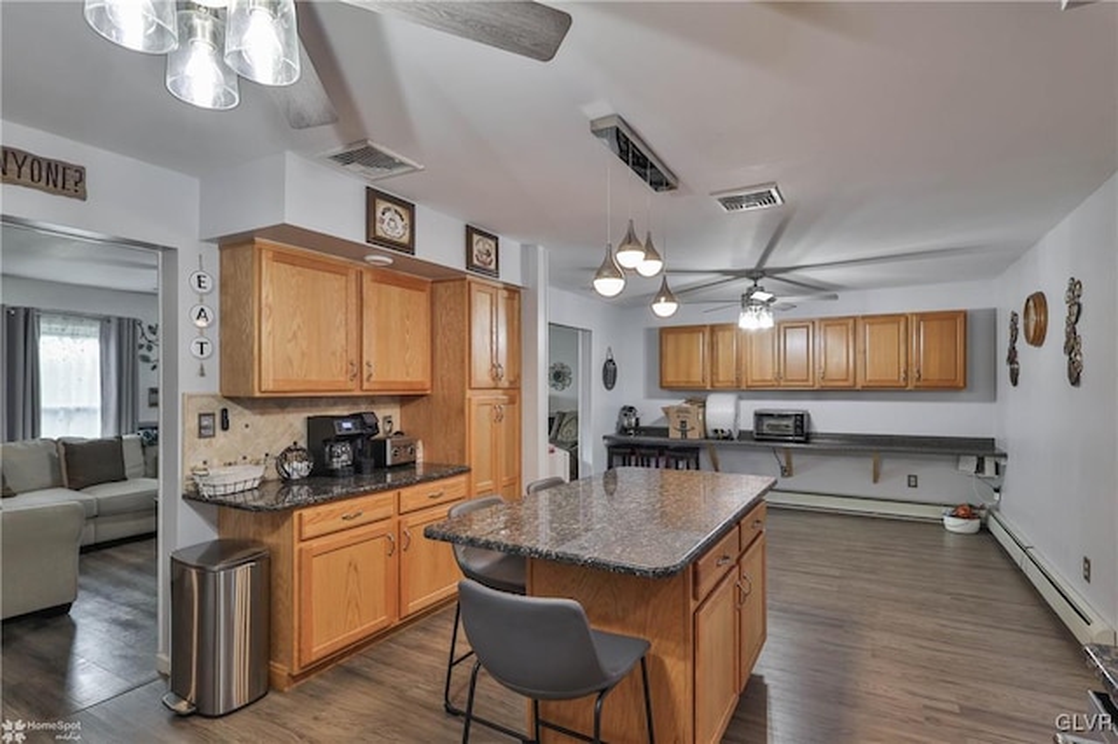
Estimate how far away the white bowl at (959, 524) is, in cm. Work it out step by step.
Edge pixels: (942, 522), (981, 526)
True span: about 35.2 cm
Span in pixels = sqrt((981 - 942)^2 + (526 - 522)^2) = 39 px
Focal length: about 570 px
Depth = focal length * true span / span in pixels = 570 * 35.2 / 39 = 514.5 cm
